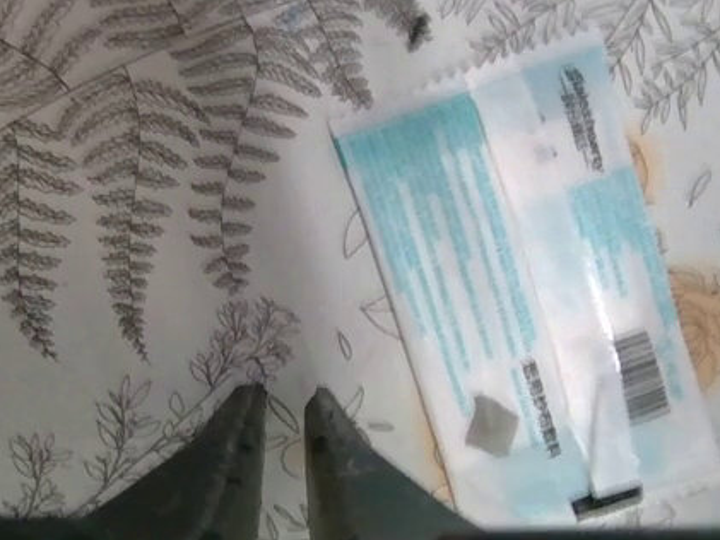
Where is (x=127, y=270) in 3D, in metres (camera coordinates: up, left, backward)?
(0.000, 0.046, -0.143)

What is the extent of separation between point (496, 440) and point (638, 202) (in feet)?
0.20

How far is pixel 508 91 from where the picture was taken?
15.7 cm

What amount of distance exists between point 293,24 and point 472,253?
0.06m

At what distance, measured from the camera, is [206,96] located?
0.14 meters

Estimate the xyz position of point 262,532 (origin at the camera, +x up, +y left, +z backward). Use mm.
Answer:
(-56, 21, -153)

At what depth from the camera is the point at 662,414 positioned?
0.17 m

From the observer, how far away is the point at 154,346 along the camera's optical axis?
145 millimetres

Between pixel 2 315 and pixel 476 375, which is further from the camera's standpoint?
pixel 476 375

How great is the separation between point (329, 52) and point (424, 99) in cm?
2.2

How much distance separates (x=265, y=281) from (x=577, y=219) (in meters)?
0.07

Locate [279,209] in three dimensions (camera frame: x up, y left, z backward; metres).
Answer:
(0.012, 0.017, -0.149)

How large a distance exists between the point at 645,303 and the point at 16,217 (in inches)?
5.22

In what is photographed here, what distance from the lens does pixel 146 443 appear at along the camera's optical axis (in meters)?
0.15

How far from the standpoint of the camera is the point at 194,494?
3.33 inches

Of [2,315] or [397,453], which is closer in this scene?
[2,315]

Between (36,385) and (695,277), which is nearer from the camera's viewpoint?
(36,385)

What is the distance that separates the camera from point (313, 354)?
6.01 inches

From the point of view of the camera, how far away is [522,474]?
16.6 cm

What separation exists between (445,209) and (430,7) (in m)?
0.04

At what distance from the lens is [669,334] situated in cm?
16.6
